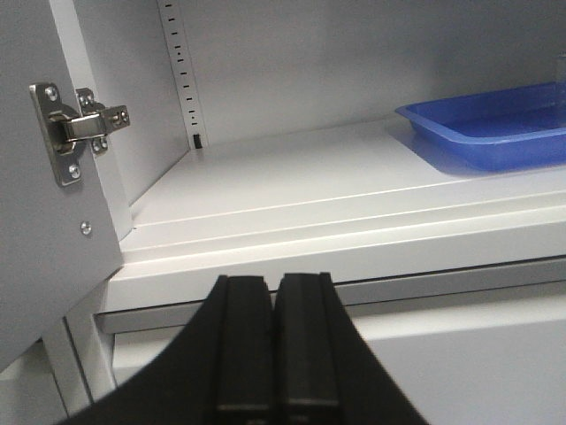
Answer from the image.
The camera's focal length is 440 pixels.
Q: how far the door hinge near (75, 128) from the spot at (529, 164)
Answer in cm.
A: ~33.2 cm
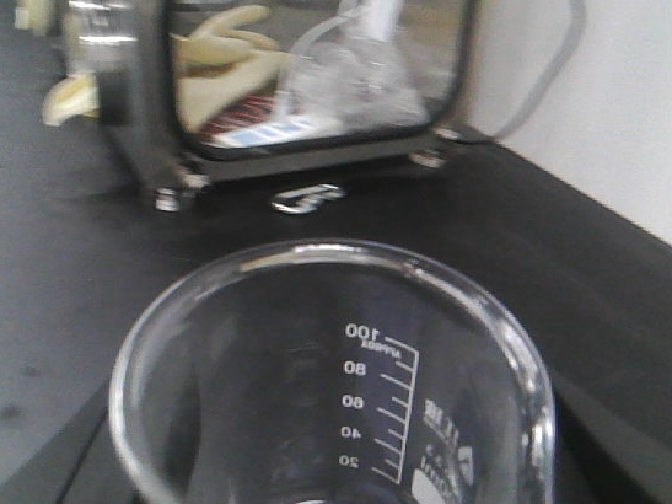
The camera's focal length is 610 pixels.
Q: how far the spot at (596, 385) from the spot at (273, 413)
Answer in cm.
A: ~45.9 cm
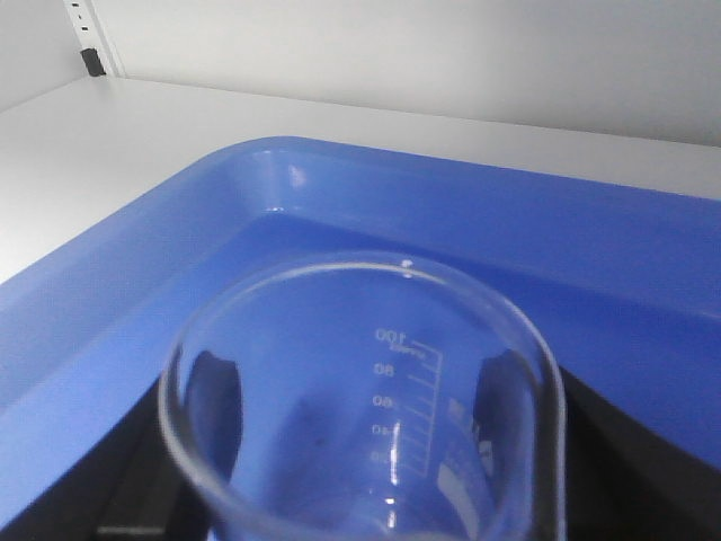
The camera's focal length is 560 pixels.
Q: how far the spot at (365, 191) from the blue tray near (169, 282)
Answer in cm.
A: ~9.2 cm
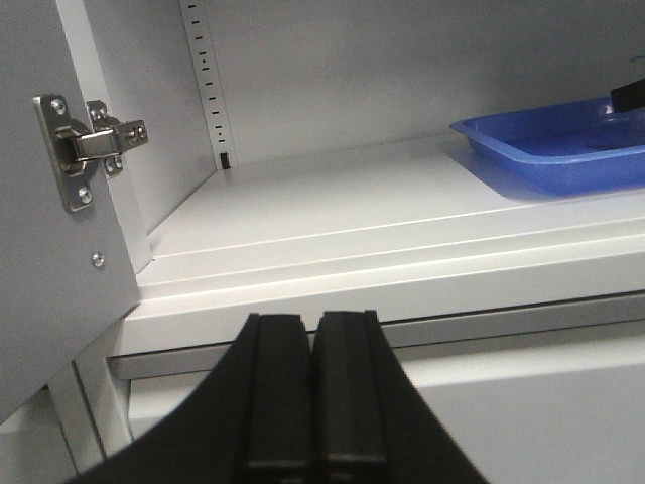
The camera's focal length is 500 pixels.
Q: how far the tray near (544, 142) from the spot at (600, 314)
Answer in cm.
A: ~29.6 cm
